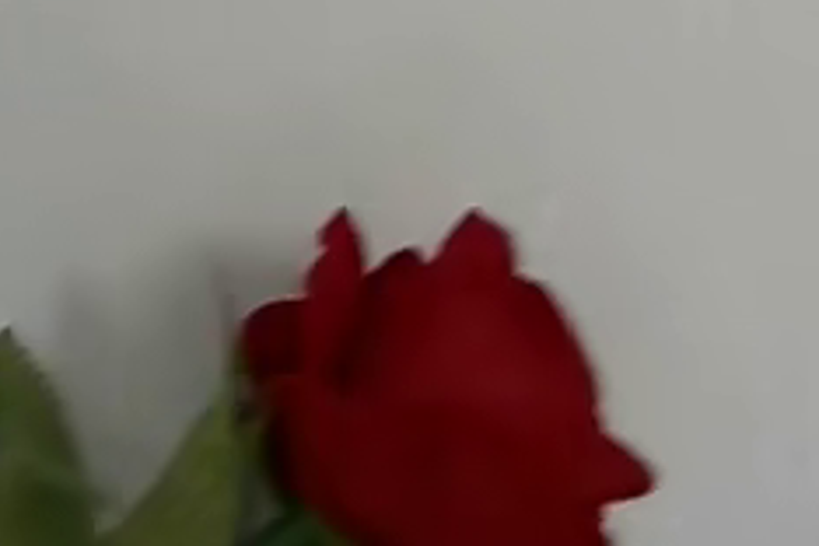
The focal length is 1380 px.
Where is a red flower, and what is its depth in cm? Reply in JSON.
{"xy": [456, 425], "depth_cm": 24.8}
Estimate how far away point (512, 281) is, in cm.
26.6
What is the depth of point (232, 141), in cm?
29.9
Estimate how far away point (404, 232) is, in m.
0.313
